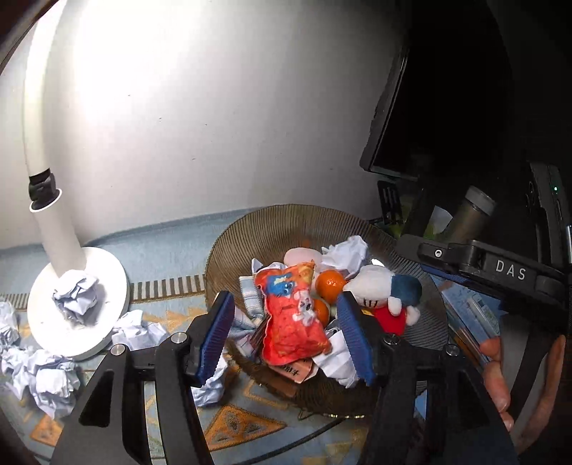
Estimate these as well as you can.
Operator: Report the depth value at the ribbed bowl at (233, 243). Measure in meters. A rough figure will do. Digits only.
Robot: 0.23
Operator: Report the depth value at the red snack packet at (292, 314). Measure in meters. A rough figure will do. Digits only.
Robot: 0.16
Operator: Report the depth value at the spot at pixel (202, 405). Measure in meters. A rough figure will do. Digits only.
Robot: 0.14
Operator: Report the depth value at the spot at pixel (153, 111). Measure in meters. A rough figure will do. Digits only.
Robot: 0.18
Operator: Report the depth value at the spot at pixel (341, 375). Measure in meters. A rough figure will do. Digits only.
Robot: 0.15
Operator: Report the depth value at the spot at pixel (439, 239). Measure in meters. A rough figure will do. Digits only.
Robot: 0.39
